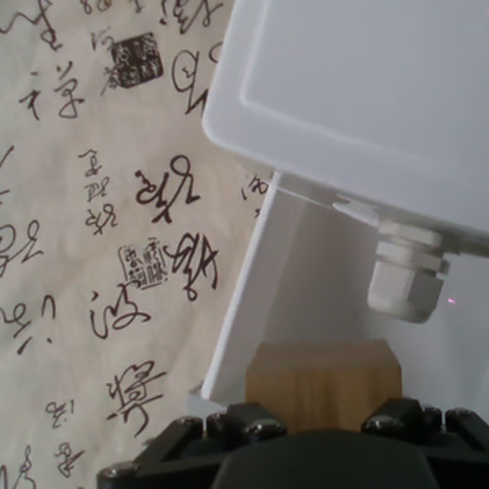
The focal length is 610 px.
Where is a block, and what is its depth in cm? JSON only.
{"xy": [322, 382], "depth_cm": 14.9}
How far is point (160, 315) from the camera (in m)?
0.389
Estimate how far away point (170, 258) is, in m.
0.392
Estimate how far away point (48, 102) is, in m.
0.406
